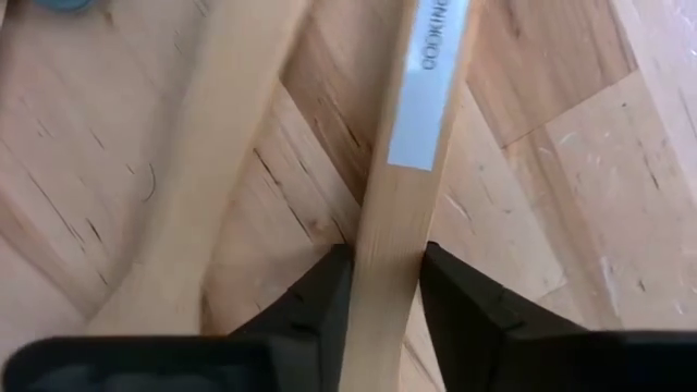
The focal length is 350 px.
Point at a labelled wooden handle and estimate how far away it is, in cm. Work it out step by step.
Pixel: (405, 163)
Edges: (368, 186), (436, 201)
Span in pixels = √((436 − 368)² + (201 − 186)²) = 70 px
Actual span ≈ 1.8 cm
Distance from the camera = focal length × actual span ÷ span in pixels = 350 × 1.8 ÷ 70 = 9.0 cm
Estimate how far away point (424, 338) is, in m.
0.105
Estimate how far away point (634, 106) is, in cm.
8.6
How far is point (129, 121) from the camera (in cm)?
8.1
